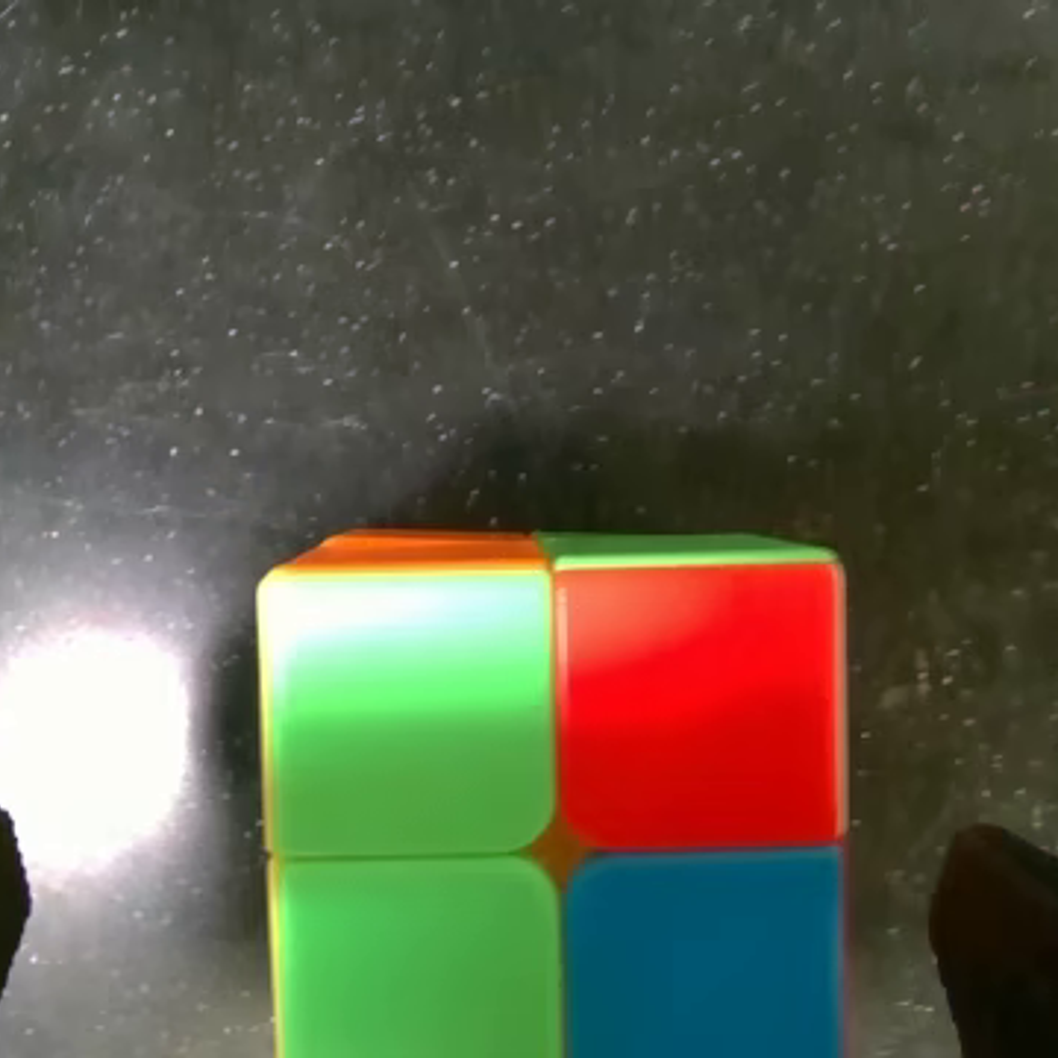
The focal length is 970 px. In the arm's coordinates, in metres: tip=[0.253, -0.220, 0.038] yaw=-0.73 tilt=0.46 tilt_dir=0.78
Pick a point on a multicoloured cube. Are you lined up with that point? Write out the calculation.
Multicoloured cube: pixel (553, 695)
Spot straight below the gripper: (483, 833)
Gap right in the picture ~ 0.005 m
Gap up in the picture ~ 0.018 m
Picture right, in the arm's axes = (cos(yaw), sin(yaw)) = (cos(-0.73), sin(-0.73)) = (0.745, -0.667)
Picture up, in the arm's axes = (-sin(yaw), cos(yaw)) = (0.667, 0.745)
Move = gap right * picture right + gap up * picture up = 0.005 * (0.745, -0.667) + 0.018 * (0.667, 0.745) = (0.016, 0.010) m
New position = tip + move = (0.253, -0.220) + (0.016, 0.010) = (0.269, -0.210) m
Distance to move = sqrt(0.016**2 + 0.010**2) = 0.019 m
Lined up (within 0.02 m)? 0.019 < 0.02, so yes
